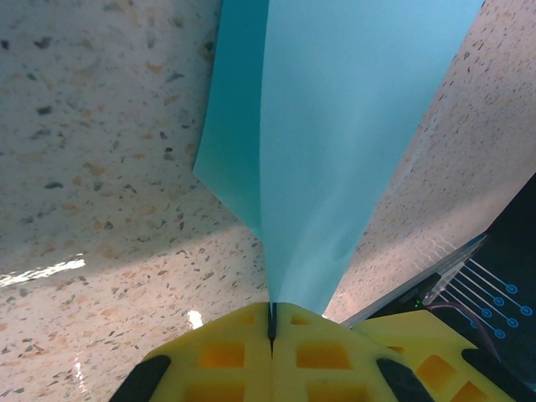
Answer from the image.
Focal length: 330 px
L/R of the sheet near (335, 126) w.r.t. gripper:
Right.
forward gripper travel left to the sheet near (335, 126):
0.030 m.
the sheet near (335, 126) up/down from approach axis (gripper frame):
0.048 m up.
